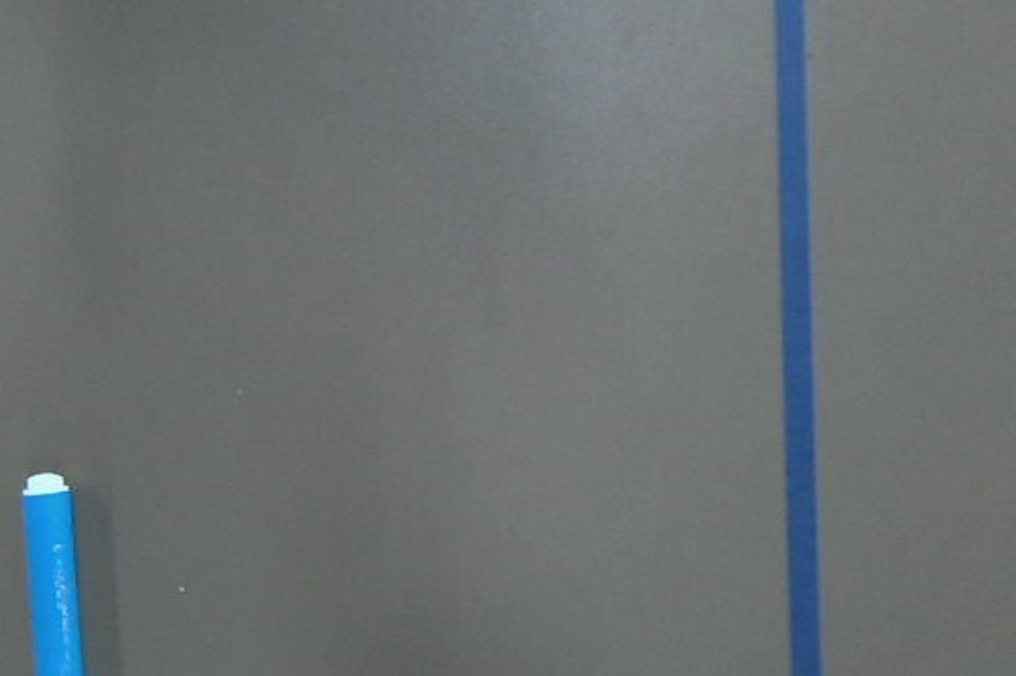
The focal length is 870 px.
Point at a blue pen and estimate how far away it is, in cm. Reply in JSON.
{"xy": [46, 496], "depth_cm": 29.7}
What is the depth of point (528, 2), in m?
0.310
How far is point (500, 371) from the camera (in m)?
0.302
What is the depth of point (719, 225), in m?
0.301
